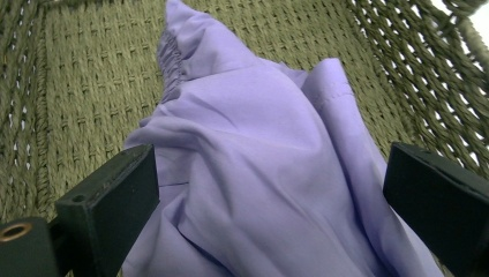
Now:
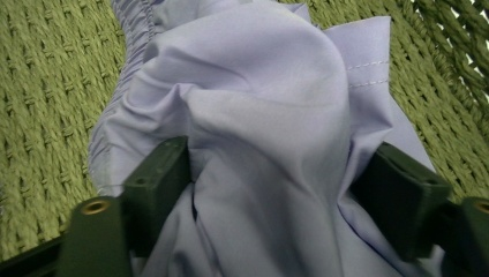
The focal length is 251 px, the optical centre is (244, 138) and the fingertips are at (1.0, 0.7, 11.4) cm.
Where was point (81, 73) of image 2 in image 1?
[125, 102]
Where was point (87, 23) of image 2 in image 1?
[134, 64]
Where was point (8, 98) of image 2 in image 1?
[64, 116]
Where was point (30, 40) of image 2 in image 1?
[87, 73]
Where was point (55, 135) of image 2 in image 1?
[99, 150]
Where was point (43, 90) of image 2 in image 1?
[93, 113]
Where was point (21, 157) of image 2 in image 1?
[69, 165]
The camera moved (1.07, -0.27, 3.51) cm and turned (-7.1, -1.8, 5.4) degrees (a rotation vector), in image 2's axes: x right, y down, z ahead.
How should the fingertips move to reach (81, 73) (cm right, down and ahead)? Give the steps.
In image 1: (125, 102)
Lens distortion: small
With the camera's turn undone = (125, 102) rotated by (7.1, 1.8, -5.4) degrees = (128, 82)
Parallax in x = 128 - 81 = 47 px
Pixels from centre = 128 - 244 = -116 px
Depth = (focal length × move right - pixels from centre × move ahead) / parallax = (251 × 1.07 - (-116) × 3.51) / 47 = (268.57 - (-407.16)) / 47 = 675.73 / 47 = 14.4 cm
Right of the camera ≈ -9.5 cm
Down from the camera ≈ -3.8 cm
Offset = (right, down, depth) - fingertips = (-9.5, -3.8, 14.4) - (1.0, 0.7, 11.4) = (-10.5, -4.5, 3.0) cm
Between the fingers? no
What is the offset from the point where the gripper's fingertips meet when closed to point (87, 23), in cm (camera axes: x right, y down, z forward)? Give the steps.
In image 1: (134, 64)
Lens distortion: small
With the camera's turn undone = (134, 64) rotated by (7.1, 1.8, -5.4) degrees = (131, 41)
Parallax in x = 131 - 87 = 44 px
Pixels from centre = 131 - 244 = -113 px
Depth = (focal length × move right - pixels from centre × move ahead) / parallax = (251 × 1.07 - (-113) × 3.51) / 44 = (268.57 - (-396.63)) / 44 = 665.2 / 44 = 15.1 cm
Right of the camera ≈ -9.6 cm
Down from the camera ≈ -7.0 cm
Offset = (right, down, depth) - fingertips = (-9.6, -7.0, 15.1) - (1.0, 0.7, 11.4) = (-10.6, -7.7, 3.7) cm
Between the fingers? no
